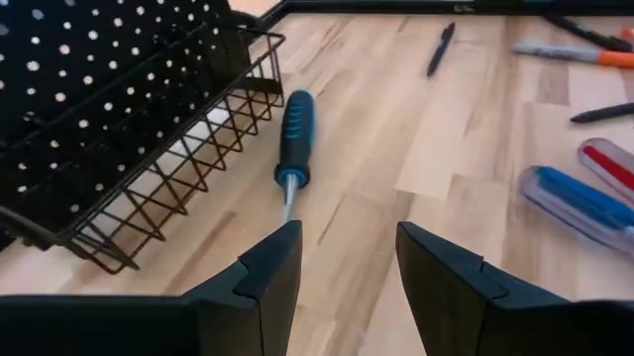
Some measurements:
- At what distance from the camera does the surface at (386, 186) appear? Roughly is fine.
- about 28 cm
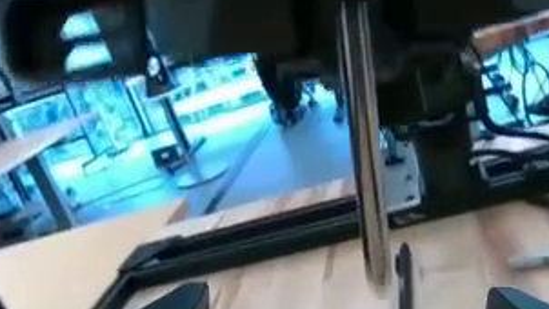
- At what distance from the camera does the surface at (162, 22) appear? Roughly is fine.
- about 13 cm
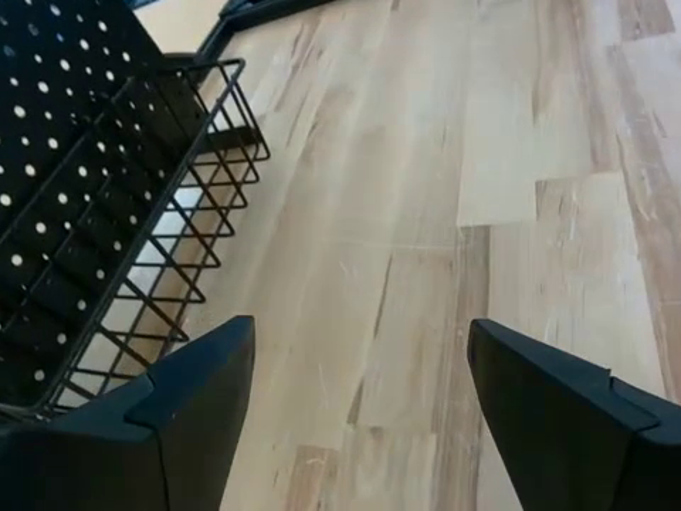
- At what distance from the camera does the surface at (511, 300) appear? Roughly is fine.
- about 23 cm
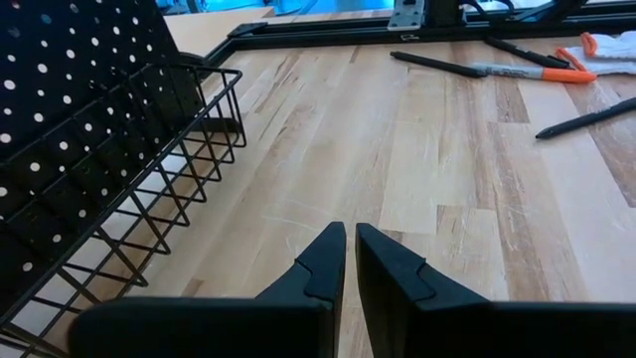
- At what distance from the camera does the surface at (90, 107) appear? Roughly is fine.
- about 26 cm
